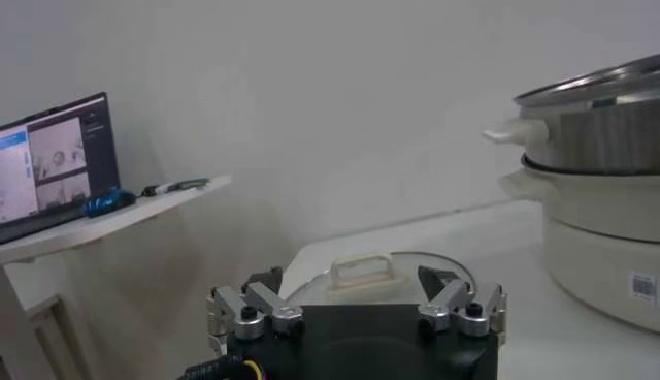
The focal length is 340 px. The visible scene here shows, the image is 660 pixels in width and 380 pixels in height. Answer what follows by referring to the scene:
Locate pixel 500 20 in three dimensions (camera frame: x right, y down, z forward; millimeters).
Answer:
(313, -323, 627)

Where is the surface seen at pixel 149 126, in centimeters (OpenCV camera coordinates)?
(-44.8, -16.2, 81.9)

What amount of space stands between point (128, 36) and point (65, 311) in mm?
829

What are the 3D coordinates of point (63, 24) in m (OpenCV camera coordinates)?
(-0.644, -0.402, 0.800)

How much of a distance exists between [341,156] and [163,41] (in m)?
0.483

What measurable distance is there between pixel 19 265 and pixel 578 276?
1372mm

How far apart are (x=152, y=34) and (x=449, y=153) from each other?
0.713 metres

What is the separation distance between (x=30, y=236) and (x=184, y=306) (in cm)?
51.2

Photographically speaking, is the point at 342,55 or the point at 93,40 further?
the point at 93,40

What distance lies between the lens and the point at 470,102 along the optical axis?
0.671 m

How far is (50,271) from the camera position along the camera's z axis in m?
0.989

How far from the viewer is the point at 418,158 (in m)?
0.718

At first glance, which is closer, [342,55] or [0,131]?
[342,55]

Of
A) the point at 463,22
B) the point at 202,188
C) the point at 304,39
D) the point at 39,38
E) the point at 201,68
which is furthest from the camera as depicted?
the point at 39,38

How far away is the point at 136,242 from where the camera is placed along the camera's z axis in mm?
906

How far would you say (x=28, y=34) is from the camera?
2.704 feet

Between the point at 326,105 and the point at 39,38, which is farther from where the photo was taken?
the point at 39,38

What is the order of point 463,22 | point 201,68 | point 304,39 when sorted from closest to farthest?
1. point 463,22
2. point 304,39
3. point 201,68

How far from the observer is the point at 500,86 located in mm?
654

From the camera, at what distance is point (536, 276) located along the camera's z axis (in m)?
0.420

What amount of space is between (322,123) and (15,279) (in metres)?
1.067

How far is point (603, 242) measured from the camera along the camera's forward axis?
0.967ft

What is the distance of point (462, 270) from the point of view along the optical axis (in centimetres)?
48.7
